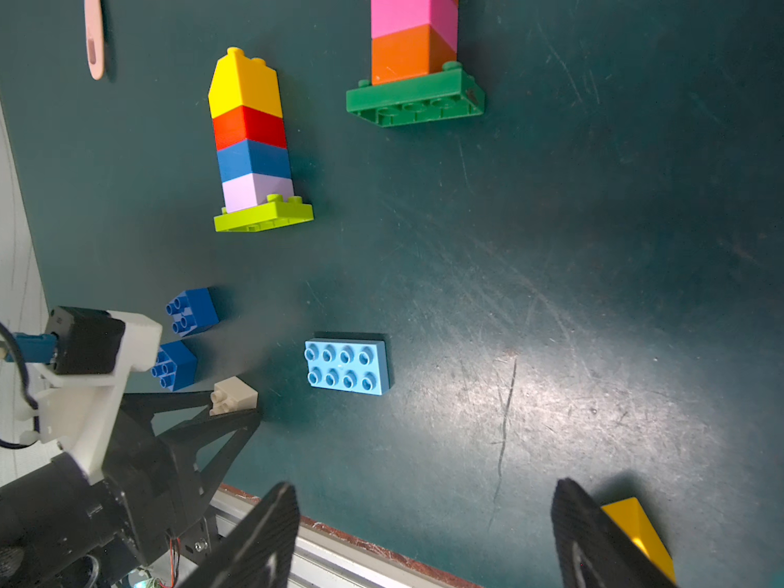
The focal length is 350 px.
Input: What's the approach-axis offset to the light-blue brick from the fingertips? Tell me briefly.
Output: 13.1 cm in the pointing direction.
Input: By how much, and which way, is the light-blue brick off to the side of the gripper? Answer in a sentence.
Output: That's 4.8 cm to the left.
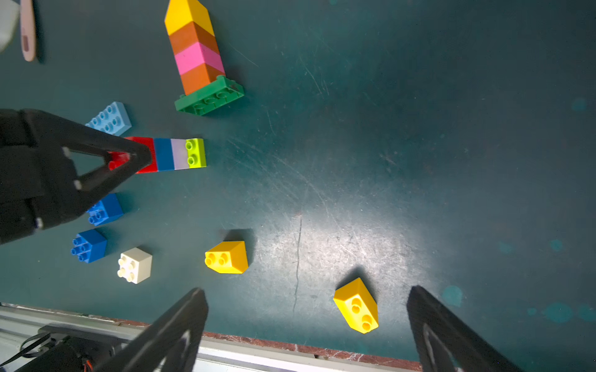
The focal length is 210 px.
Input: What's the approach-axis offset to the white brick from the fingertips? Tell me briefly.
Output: 13.9 cm in the pointing direction.
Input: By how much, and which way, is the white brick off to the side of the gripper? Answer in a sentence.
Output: That's 22.6 cm to the left.
